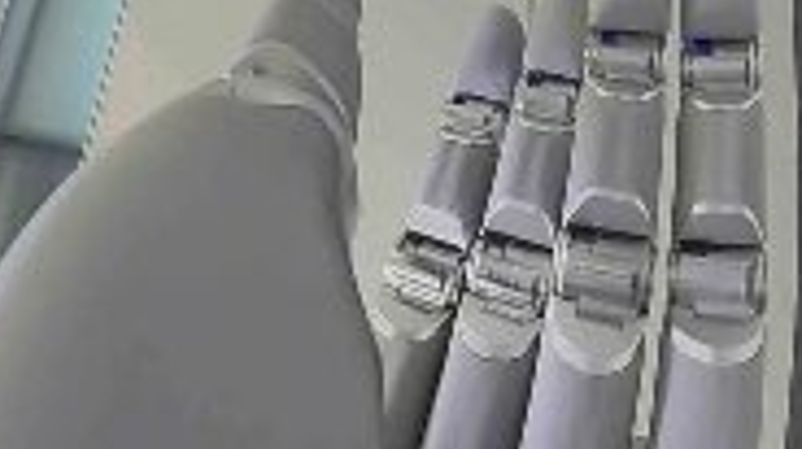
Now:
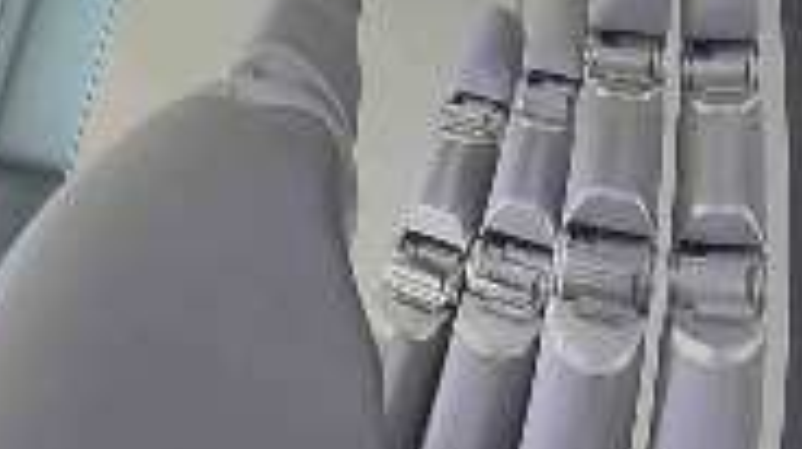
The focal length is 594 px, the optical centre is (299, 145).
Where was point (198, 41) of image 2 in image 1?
[214, 16]
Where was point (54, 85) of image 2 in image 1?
[70, 61]
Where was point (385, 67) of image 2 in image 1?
[400, 42]
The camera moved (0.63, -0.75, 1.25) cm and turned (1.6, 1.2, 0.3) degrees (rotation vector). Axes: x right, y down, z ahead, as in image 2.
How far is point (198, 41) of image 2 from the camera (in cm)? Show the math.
In image 1: (214, 16)
Lens distortion: too large to triangulate
Estimated depth ~ 126.4 cm
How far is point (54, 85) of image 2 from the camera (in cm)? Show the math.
In image 1: (70, 61)
Lens distortion: too large to triangulate
Estimated depth ~ 190.4 cm
